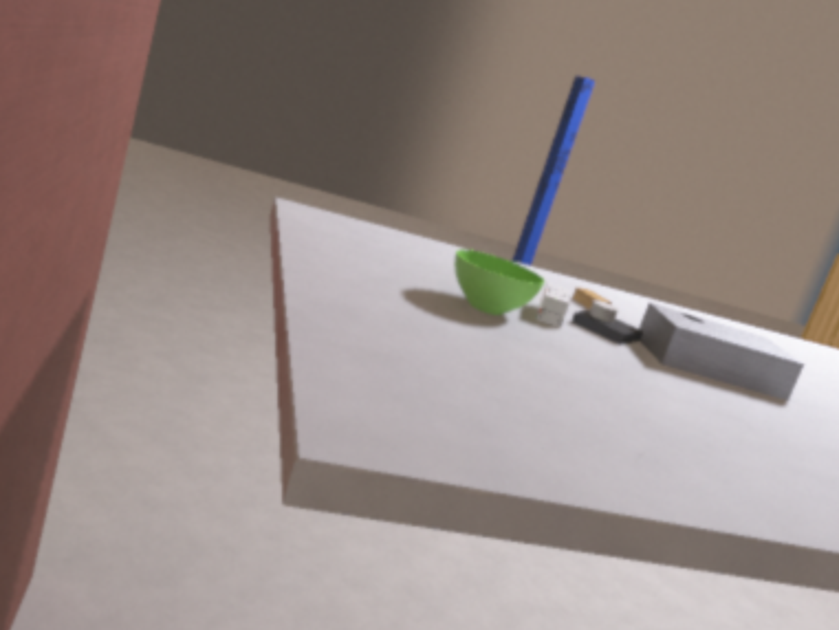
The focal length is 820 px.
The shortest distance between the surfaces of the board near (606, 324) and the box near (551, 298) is 0.5 inches.
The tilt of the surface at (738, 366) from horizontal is 90°.
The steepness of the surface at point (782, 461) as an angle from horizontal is 0°.
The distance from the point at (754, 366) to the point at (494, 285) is 12.5 inches.
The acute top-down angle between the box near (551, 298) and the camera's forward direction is 6°.
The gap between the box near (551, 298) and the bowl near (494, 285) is 0.6 inches.
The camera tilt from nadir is 75°.
